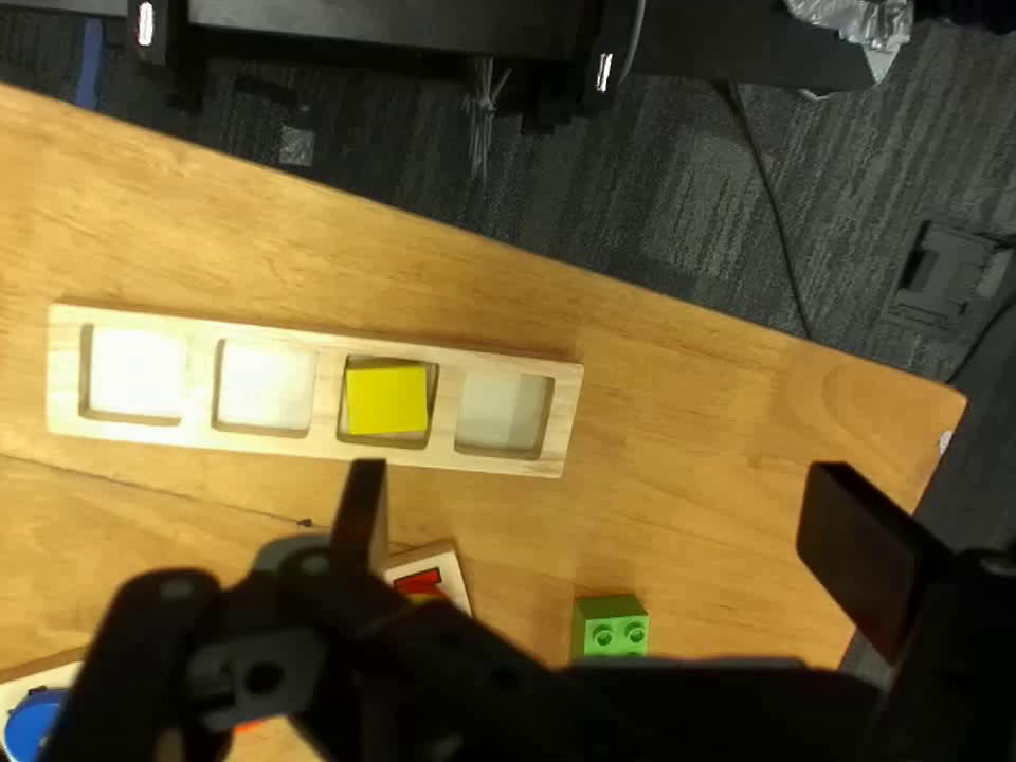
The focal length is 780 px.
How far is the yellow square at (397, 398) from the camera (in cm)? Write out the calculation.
Real span ≈ 3.3 cm
Endpoints: (346, 402), (426, 397)
Span in the image = sqrt((426 - 346)^2 + (402 - 397)^2) = 80 px
Distance from the camera = focal length * real span / span in the image = 780 * 3.3 / 80 = 32.2 cm
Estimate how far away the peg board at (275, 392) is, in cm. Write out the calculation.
Real span ≈ 21.3 cm
Endpoints: (49, 366), (571, 427)
Span in the image = sqrt((571 - 49)^2 + (427 - 366)^2) = 526 px
Distance from the camera = focal length * real span / span in the image = 780 * 21.3 / 526 = 31.6 cm
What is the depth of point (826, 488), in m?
0.151
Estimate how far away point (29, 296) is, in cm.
30.1
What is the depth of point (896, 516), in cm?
13.3
